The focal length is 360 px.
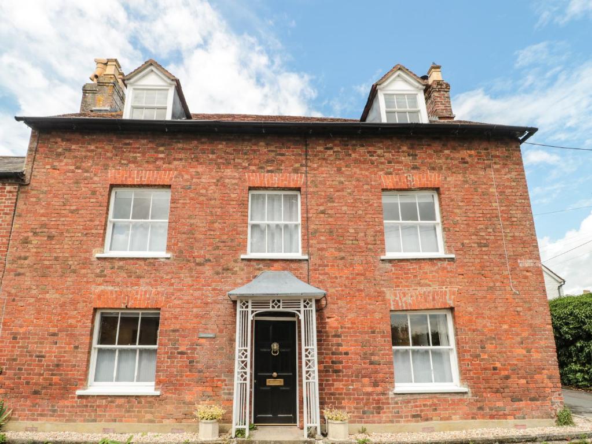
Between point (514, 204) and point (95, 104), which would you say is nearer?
point (514, 204)

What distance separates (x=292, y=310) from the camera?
280 inches

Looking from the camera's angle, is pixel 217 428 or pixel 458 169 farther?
pixel 458 169

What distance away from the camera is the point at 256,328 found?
25.3ft

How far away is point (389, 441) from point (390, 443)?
76mm

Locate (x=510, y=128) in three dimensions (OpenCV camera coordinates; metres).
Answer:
(5.17, -2.27, 8.68)

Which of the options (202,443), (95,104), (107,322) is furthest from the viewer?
(95,104)

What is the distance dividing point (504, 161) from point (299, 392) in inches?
283

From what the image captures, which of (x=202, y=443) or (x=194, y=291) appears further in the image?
(x=194, y=291)

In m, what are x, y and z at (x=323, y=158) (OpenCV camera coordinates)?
(0.65, -1.51, 8.58)

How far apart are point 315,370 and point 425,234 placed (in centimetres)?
398

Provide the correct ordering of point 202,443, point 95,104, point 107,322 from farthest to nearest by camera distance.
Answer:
point 95,104, point 107,322, point 202,443

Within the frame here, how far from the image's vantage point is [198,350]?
7340mm

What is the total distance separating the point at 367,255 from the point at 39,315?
22.9 ft

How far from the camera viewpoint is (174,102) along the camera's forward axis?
9.27 meters

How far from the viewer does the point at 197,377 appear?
7211 millimetres

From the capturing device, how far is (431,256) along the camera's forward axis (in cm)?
797

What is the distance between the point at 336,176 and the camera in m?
8.46

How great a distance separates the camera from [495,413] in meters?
7.23

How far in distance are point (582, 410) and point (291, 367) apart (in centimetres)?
736

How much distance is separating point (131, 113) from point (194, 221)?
3491 millimetres

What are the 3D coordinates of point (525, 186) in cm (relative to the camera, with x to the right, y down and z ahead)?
(551, -85, 863)

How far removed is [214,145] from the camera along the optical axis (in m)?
8.57
